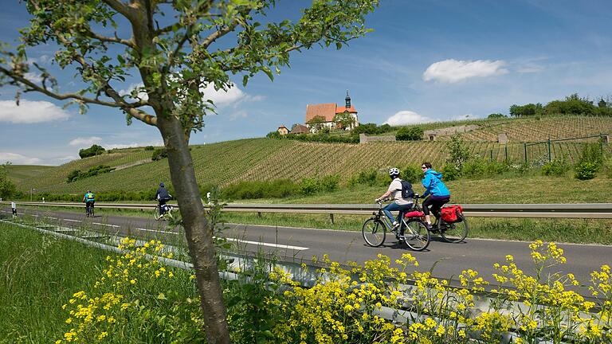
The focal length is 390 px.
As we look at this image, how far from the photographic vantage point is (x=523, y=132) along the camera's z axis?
62625 mm

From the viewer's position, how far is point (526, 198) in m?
16.1

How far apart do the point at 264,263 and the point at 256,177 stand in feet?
158

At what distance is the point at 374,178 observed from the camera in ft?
102

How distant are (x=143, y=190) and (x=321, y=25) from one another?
53.5 meters

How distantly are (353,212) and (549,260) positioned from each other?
839 cm

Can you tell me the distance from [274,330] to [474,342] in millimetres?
1304

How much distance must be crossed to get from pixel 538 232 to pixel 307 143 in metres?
58.5

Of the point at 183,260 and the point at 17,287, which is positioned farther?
the point at 17,287

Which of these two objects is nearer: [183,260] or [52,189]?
[183,260]

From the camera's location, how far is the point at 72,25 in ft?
5.16

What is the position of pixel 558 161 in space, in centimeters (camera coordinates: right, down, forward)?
(1366, -58, 2098)

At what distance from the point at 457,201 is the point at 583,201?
15.8 feet

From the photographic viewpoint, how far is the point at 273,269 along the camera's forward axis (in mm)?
3611

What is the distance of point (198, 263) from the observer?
1.99 m

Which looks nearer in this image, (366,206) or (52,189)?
(366,206)

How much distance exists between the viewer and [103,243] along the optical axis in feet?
20.2

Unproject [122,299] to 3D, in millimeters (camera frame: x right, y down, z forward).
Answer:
(-1766, 1230, 3727)

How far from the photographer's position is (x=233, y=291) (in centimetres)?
338

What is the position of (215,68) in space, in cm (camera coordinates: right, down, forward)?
(-37, -42, 157)

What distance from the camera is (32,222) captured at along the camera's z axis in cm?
1053

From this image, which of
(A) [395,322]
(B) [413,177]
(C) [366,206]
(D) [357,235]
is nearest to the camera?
(A) [395,322]

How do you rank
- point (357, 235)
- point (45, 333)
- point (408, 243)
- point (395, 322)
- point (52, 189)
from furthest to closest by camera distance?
point (52, 189), point (357, 235), point (408, 243), point (45, 333), point (395, 322)
